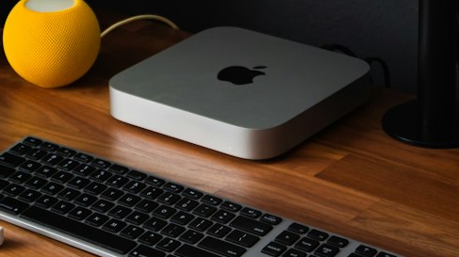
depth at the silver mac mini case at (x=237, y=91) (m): 2.2
